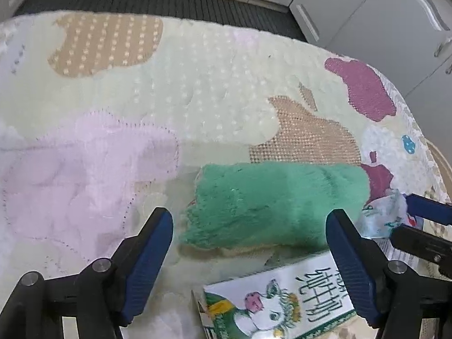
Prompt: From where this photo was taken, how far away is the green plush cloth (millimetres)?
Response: About 154 mm from the camera.

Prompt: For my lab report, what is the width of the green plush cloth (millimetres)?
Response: Close to 55 mm.

